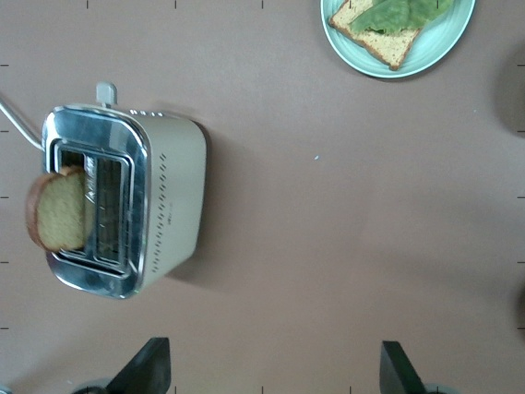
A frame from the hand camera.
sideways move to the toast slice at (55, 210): Left 28.6 centimetres
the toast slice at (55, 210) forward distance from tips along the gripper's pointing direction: 27.5 centimetres
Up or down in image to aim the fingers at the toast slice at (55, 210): Up
